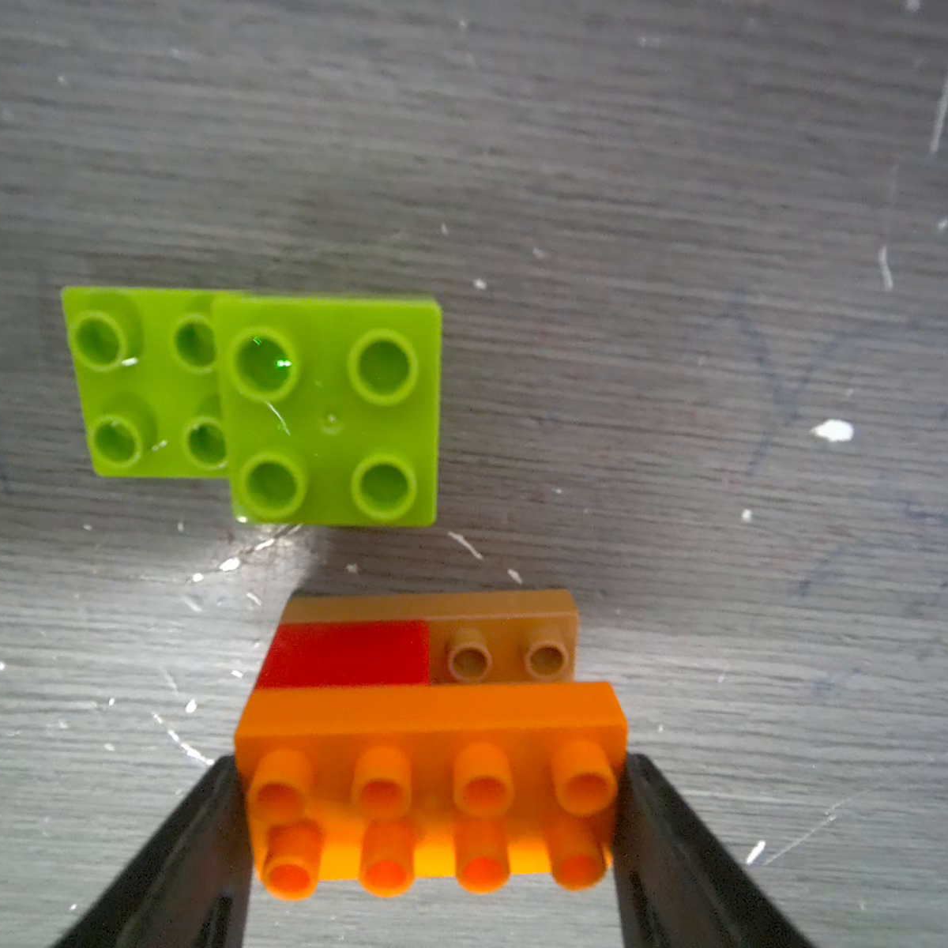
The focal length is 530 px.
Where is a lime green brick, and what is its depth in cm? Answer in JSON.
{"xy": [282, 393], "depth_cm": 6.9}
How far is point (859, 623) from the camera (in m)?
0.119
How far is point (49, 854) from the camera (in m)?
0.139
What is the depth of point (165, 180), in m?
0.089
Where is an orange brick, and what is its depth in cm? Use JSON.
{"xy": [398, 781], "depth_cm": 7.8}
